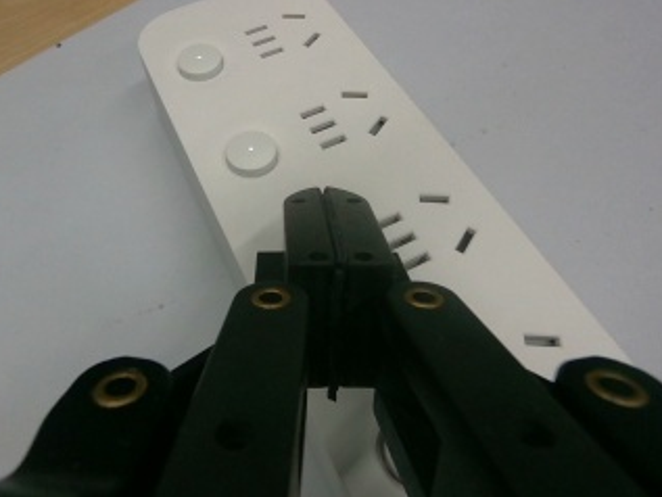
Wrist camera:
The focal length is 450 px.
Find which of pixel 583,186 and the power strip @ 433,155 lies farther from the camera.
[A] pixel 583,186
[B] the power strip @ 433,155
[A] pixel 583,186
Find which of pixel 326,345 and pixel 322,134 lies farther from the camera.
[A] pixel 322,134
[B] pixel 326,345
[A] pixel 322,134
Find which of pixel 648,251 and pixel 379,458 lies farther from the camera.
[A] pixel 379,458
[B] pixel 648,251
[B] pixel 648,251
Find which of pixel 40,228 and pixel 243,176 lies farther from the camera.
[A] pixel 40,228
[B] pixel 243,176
[A] pixel 40,228
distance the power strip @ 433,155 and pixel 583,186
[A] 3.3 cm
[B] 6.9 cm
[B] 6.9 cm
